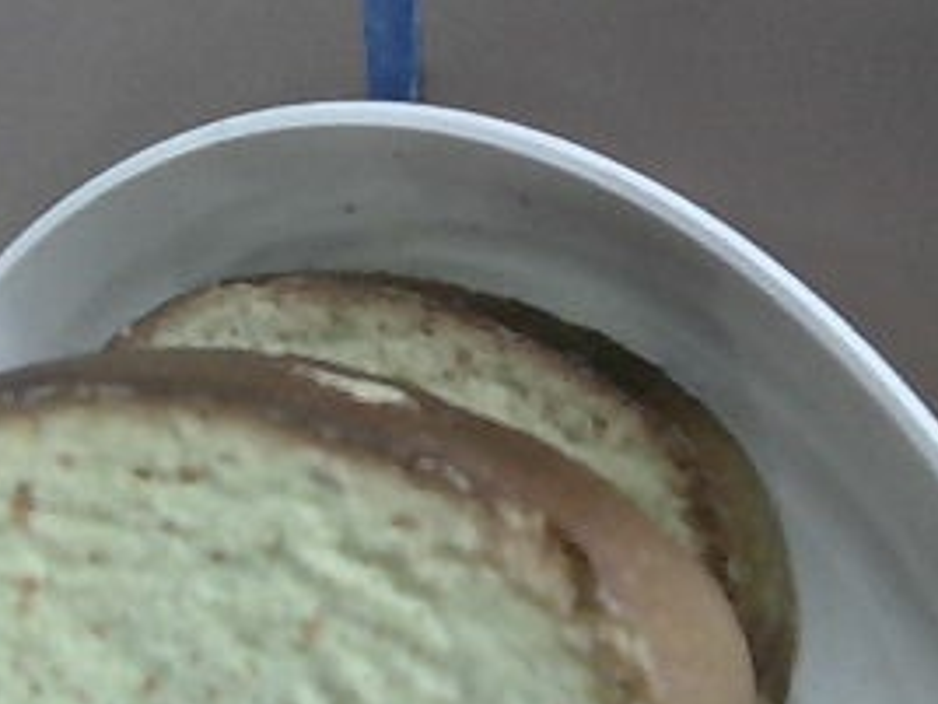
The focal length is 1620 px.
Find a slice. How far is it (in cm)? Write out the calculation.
Pixel: (498, 359)
Opposite edges: (257, 277), (789, 574)
Span in the image = √((789 − 257)² + (574 − 277)²) = 609 px
Actual span ≈ 7.4 cm
Depth = focal length × actual span ÷ span in the image = 1620 × 7.4 ÷ 609 = 19.7 cm
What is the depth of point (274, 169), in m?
0.235
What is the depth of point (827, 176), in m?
0.204
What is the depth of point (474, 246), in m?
0.224
